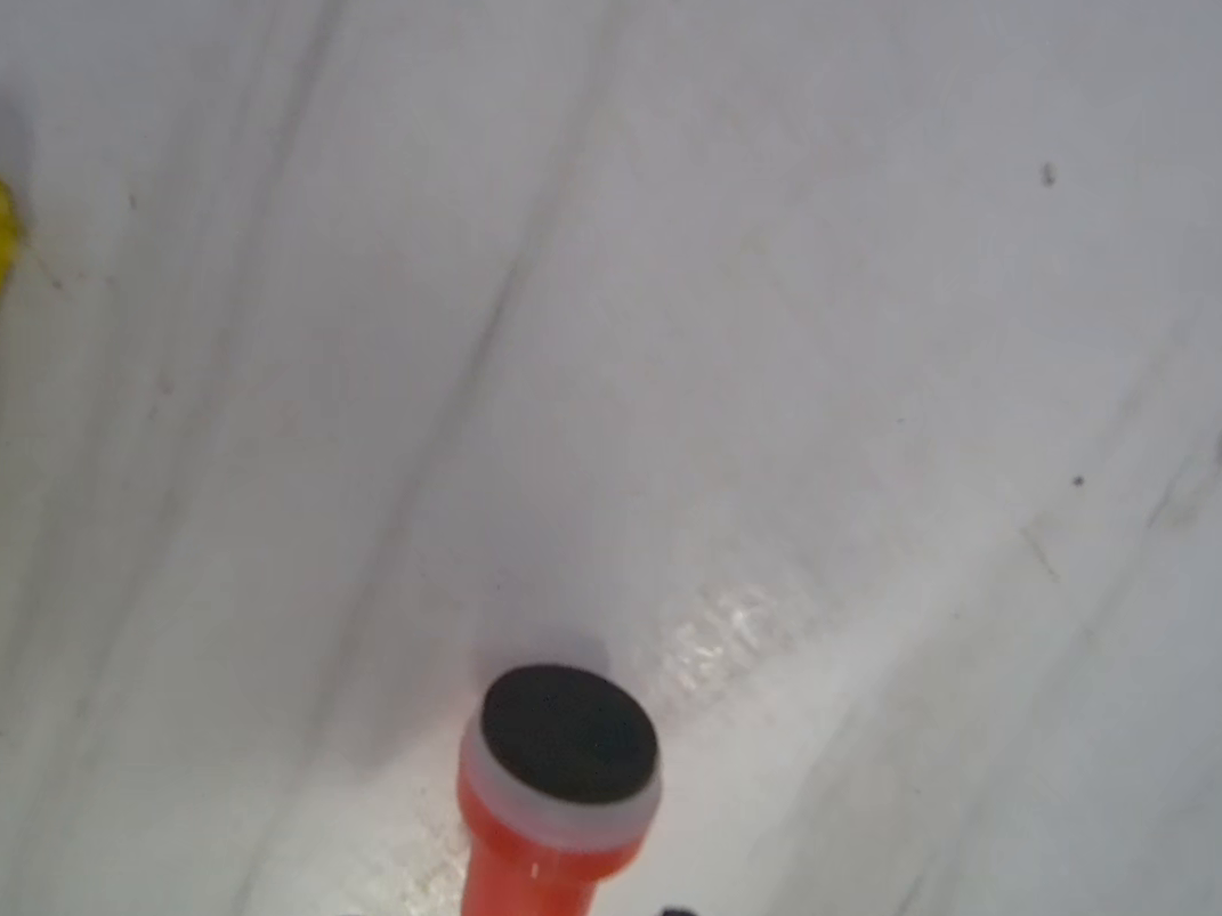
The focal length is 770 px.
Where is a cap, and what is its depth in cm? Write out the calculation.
Position in the image: (563, 739)
Opposite edges: (464, 821), (650, 821)
Size in the image = 650 - 464 = 186 px
True size ≈ 2.3 cm
Distance = focal length * true size / size in the image = 770 * 2.3 / 186 = 9.5 cm
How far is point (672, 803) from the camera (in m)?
0.121
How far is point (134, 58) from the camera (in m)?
0.093
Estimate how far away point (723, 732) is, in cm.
11.8
